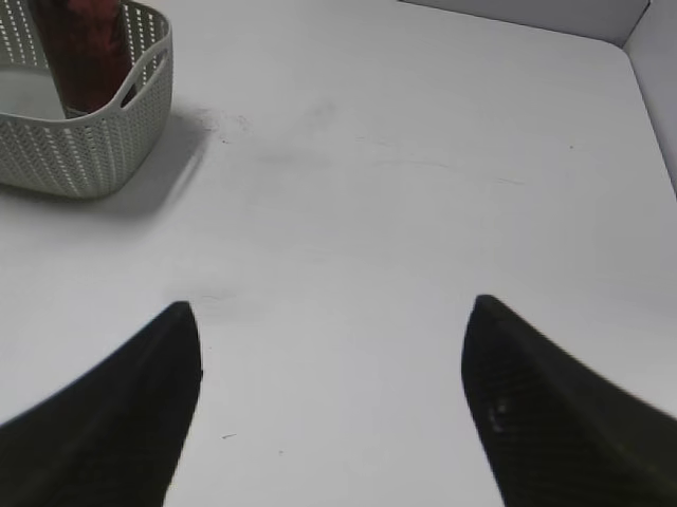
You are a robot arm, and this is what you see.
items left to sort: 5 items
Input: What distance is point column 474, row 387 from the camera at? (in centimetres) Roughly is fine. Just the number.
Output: 12
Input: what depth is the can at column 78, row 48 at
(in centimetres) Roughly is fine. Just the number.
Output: 35
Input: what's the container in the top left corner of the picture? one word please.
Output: basket
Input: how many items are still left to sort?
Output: 5 items left
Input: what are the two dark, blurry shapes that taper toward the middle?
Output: they look like the gripper's fingers.
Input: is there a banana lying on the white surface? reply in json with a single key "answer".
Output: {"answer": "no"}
